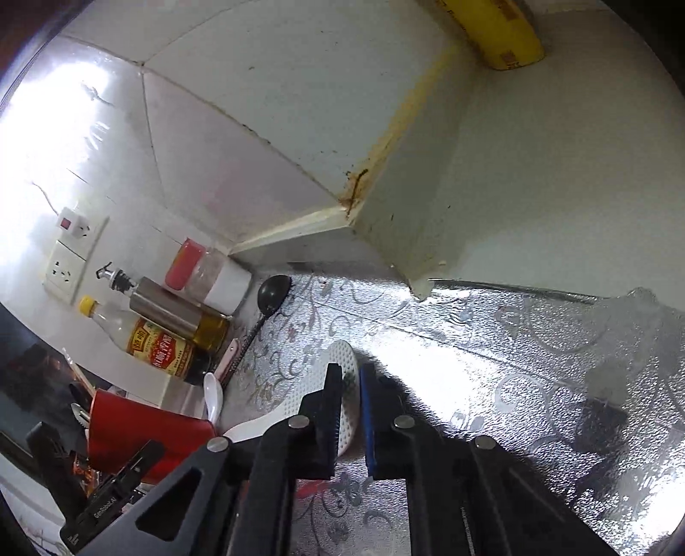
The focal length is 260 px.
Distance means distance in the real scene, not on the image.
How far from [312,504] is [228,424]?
0.162 meters

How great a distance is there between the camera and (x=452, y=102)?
193 millimetres

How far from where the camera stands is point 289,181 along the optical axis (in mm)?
146

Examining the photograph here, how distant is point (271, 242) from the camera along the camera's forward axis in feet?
0.790

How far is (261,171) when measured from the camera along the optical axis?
14.5 cm

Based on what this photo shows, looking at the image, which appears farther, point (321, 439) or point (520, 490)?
point (321, 439)

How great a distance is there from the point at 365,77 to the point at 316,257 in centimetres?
15.6

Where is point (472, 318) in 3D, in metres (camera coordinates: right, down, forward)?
(0.060, 0.008, 0.116)

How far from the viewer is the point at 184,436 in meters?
0.208

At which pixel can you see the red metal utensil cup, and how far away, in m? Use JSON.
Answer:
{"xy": [141, 432], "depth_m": 0.172}

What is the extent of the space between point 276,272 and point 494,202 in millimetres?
269

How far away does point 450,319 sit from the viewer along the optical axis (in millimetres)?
125

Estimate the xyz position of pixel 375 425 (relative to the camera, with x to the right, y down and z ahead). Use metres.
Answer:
(0.009, 0.041, 0.079)

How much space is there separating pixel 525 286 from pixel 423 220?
8.9cm

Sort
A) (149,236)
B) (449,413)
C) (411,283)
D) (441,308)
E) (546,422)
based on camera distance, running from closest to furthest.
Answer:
1. (546,422)
2. (449,413)
3. (441,308)
4. (411,283)
5. (149,236)

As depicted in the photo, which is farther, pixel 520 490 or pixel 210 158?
pixel 210 158

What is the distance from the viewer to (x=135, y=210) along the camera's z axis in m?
0.338

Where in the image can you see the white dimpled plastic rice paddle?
(348, 379)

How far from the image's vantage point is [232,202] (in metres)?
0.219
